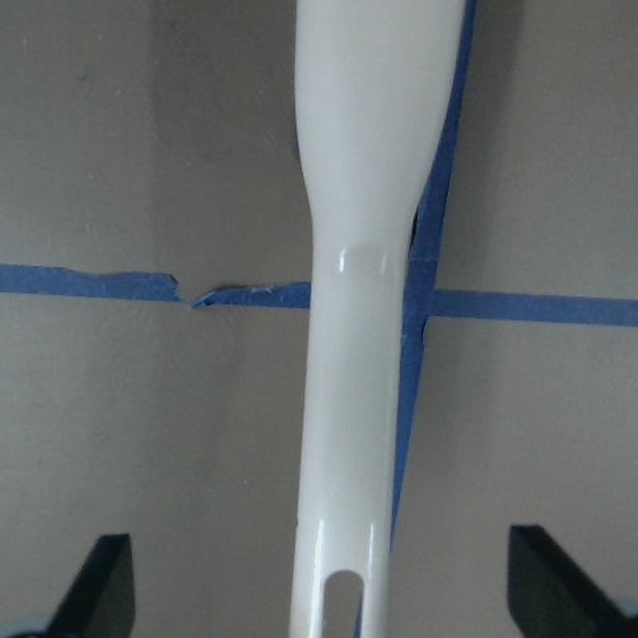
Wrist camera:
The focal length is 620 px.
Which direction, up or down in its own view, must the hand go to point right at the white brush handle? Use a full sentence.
In the camera picture, the vertical way to aim at the white brush handle is up.
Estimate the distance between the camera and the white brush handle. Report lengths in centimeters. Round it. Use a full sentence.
The camera sees the white brush handle at a depth of 15cm.
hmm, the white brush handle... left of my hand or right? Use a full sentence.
Measured against the claw, the white brush handle lies right.
